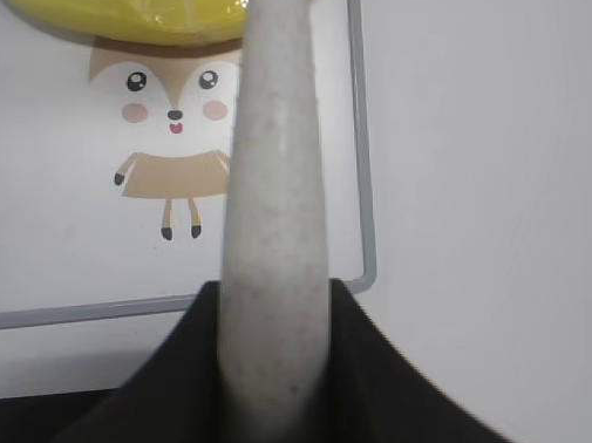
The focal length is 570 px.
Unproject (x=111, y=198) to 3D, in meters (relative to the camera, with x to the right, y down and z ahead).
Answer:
(-0.099, -0.012, 0.306)

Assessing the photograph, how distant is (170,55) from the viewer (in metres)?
0.311

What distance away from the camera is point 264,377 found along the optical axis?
87 millimetres

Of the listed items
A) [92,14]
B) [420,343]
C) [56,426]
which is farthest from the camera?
[420,343]

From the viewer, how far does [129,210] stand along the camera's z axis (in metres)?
0.308

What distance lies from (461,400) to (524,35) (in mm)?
219

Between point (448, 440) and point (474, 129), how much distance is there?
0.983 ft

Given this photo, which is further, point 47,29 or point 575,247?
point 575,247

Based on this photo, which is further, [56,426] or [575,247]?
[575,247]

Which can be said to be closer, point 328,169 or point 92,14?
point 92,14

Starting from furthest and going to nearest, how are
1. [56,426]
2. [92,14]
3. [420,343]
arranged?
[420,343]
[56,426]
[92,14]

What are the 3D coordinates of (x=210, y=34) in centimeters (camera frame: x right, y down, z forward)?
(-4.4, -9.6, 29.2)

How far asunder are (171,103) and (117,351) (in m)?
0.138

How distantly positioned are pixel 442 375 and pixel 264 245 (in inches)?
11.13

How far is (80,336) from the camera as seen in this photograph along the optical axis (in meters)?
0.310

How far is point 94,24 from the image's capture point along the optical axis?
283 millimetres

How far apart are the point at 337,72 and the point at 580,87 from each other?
0.151 meters

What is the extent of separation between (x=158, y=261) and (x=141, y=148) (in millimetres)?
62

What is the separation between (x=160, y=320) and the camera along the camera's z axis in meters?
0.318

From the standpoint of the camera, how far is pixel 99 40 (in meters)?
0.305

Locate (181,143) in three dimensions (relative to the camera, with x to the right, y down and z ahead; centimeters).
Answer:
(-6.3, -4.3, 31.2)

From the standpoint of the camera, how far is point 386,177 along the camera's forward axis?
1.099 ft

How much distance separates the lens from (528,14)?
348mm
